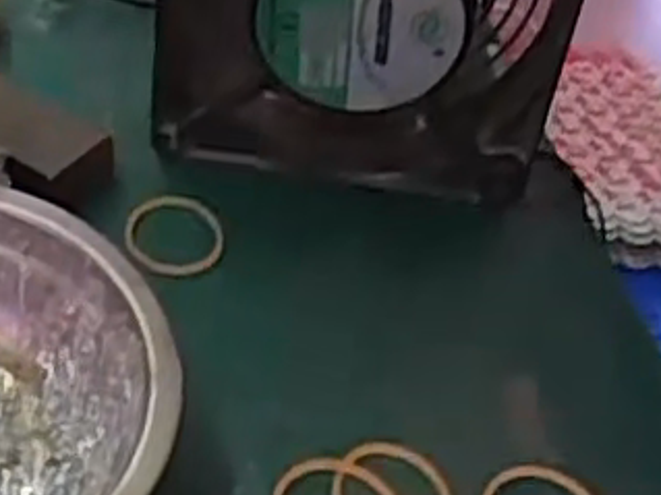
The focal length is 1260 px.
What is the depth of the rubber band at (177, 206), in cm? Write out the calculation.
Edges: (122, 237), (224, 237)
Real span ~ 3.1 cm
Span in pixels = 224 - 122 = 102 px
Distance from the camera = focal length * real span / span in pixels = 1260 * 3.1 / 102 = 38.3 cm
